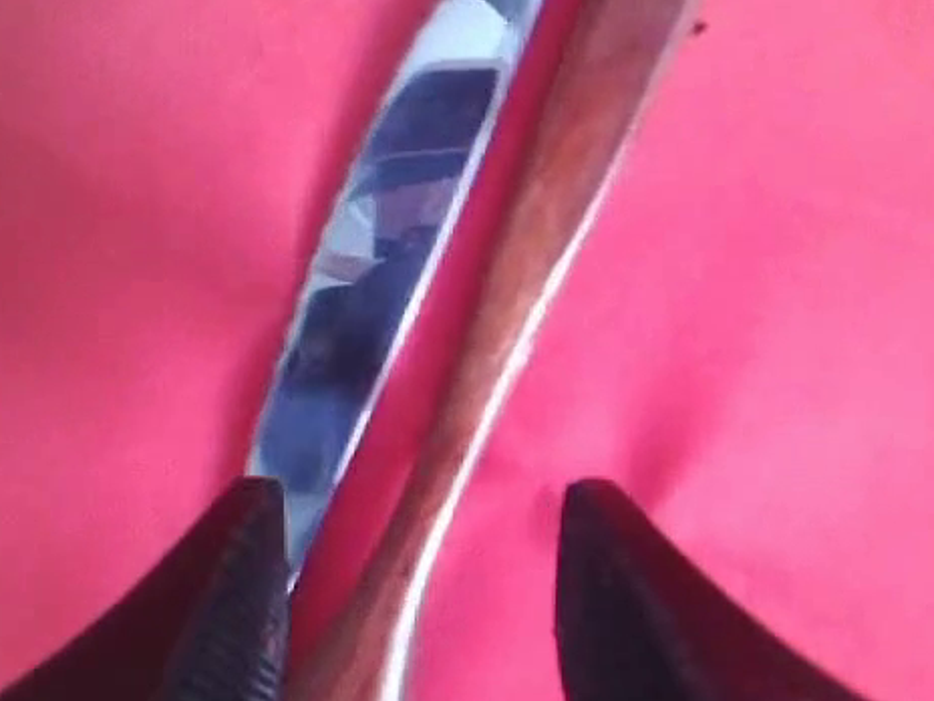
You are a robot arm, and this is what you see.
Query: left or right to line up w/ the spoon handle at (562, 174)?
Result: Right.
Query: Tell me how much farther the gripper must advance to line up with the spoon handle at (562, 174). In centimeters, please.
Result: Roughly 3.4 centimeters.
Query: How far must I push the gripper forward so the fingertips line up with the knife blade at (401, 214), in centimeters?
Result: Roughly 3.4 centimeters.
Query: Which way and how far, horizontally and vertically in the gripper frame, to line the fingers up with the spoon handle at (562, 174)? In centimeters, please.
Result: Right 1.9 centimeters; up 3.8 centimeters.
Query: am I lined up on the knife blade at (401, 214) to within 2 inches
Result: Yes.
